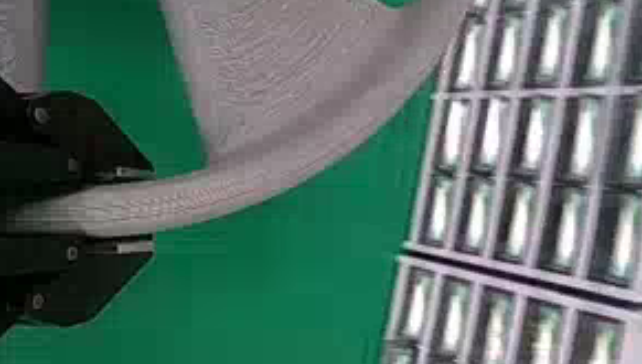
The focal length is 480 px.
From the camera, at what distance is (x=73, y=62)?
0.288 meters

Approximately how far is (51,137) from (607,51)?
417 millimetres

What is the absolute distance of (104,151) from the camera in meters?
0.132

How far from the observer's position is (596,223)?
368mm

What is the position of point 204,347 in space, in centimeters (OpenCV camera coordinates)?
(-8.7, 12.4, 35.2)

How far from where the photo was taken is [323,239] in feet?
1.390

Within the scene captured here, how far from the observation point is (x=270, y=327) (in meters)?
0.392

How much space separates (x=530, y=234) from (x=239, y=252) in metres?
0.248

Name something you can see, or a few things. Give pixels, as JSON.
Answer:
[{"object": "wheel", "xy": [239, 177]}]

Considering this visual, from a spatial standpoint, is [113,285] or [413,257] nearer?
[113,285]

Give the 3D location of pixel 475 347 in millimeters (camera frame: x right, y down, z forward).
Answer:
(139, 149, 413)

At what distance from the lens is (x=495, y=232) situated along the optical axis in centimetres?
42.9

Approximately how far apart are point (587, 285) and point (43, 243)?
383mm

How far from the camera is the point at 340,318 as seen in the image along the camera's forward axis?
0.448 m

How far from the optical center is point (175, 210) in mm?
133

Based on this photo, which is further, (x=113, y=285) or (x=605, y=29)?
(x=605, y=29)

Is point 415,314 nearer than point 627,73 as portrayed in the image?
No

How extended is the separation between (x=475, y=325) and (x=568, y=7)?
29.5 cm
